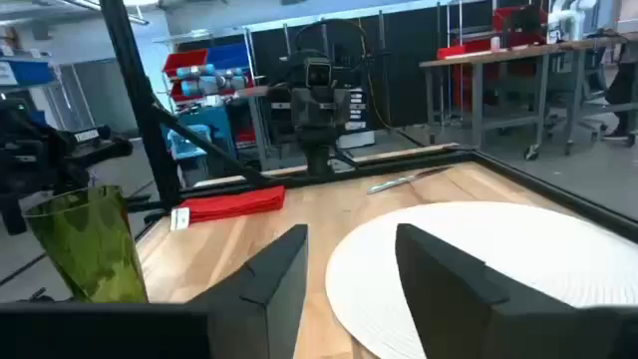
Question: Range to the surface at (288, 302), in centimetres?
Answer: around 7.2 centimetres

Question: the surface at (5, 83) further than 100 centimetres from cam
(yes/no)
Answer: yes

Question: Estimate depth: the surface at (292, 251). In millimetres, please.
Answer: around 79 millimetres

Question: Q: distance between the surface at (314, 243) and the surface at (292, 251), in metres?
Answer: around 0.427 metres

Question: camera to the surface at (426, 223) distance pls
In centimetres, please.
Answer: around 51.1 centimetres

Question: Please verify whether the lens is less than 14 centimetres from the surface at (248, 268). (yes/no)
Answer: yes

